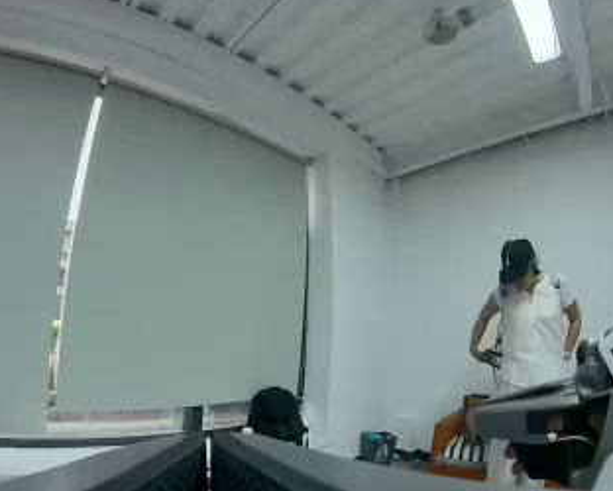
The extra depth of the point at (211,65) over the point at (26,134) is 71 cm.
